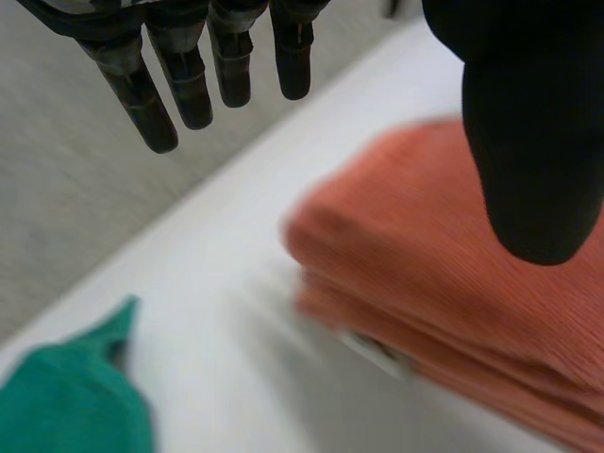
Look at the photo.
The surface at (132, 433) has a depth from the camera of 10 in.
The surface at (300, 108) sits deeper in the scene than the surface at (177, 361), by 16 in.
Measured from the camera, the farther of the surface at (87, 310) and the surface at (325, 90) is the surface at (325, 90).
The Euclidean distance from the surface at (150, 286) to the surface at (177, 361) measures 6 in.
